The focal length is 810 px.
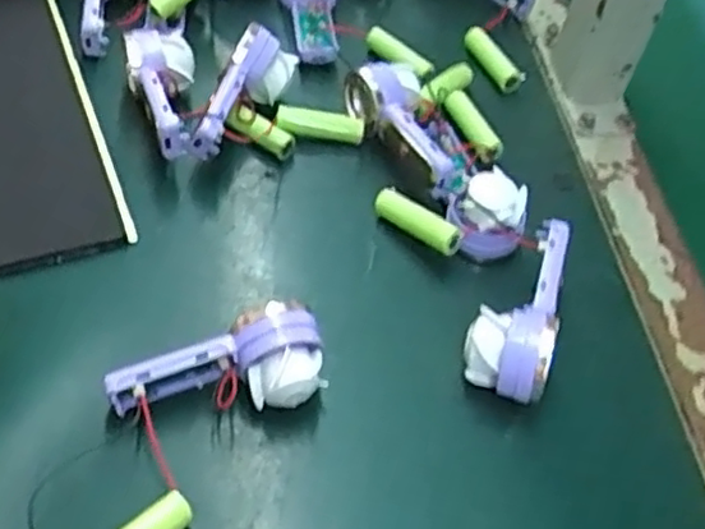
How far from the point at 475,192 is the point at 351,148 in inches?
3.41

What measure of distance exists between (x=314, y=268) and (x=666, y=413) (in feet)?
0.587

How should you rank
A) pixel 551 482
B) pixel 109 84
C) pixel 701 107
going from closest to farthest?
pixel 551 482
pixel 109 84
pixel 701 107

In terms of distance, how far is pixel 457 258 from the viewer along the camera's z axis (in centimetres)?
42.1

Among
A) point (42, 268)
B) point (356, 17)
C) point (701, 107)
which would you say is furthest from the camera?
point (701, 107)

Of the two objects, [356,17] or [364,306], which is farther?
[356,17]

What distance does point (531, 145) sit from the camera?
49.1 centimetres

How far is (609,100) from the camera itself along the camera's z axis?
0.523 meters

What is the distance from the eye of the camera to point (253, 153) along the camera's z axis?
449 millimetres

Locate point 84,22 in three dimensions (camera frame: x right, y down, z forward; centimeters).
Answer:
(-16.3, -14.7, 48.5)

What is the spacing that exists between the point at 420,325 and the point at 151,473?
0.145 metres

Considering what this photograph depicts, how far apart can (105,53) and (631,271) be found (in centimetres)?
33.0

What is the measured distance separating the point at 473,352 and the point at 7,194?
1.235 feet

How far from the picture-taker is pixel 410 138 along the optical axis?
436mm

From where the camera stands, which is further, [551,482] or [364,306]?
[364,306]

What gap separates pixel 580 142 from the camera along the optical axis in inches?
19.41

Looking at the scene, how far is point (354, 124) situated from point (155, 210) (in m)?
0.125

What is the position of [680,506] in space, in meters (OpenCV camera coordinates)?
(0.140, 0.103, 0.352)

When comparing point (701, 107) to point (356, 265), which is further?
point (701, 107)

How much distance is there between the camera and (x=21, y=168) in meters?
0.559

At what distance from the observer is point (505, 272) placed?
0.414 metres

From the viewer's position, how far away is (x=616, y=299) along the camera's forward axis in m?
0.419

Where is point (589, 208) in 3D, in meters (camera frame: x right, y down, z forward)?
(0.133, -0.031, 0.459)
